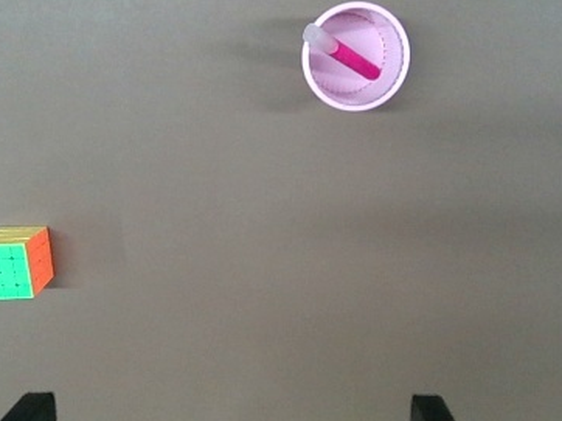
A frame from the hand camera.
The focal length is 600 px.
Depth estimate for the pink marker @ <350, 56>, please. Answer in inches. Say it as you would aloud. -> twenty-one inches
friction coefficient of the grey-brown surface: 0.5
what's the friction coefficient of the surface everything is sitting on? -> the surface's friction coefficient is 0.5.
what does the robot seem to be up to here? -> maybe sorting or moving small objects
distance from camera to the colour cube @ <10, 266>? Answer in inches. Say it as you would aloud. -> twenty-three inches
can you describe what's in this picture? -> it's a view looking down at a plain grey-brown surface with a round pale pink container near the top, holding a pink marker-like object. a puzzle cube with green, orange and yellow sides is partly cut off at the left edge. two dark gripper tips poke in at the bottom.
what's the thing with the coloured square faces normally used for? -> solving as a puzzle
